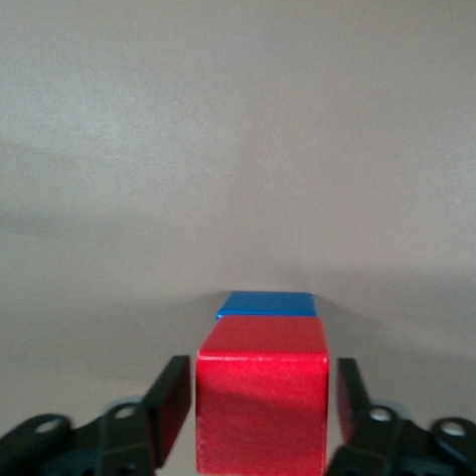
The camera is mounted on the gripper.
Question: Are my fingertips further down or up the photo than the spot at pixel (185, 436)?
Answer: Up

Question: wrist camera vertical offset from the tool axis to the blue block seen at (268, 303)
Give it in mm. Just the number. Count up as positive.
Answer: 18

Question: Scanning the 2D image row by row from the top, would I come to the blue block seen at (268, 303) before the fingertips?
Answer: Yes

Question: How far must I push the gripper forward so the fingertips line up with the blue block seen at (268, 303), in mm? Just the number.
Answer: 48

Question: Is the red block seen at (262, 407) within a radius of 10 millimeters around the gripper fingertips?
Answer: No

